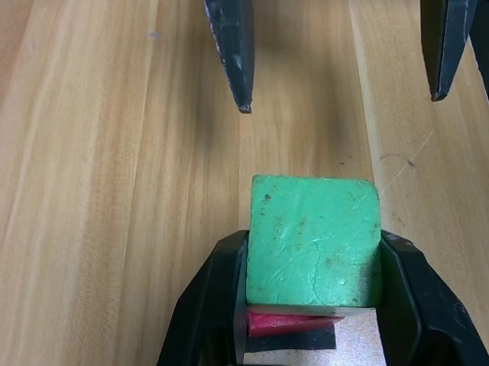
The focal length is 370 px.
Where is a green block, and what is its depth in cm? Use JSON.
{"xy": [316, 228], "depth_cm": 11.1}
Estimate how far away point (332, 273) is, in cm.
10.7
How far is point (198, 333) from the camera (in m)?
0.078
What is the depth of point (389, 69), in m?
0.264
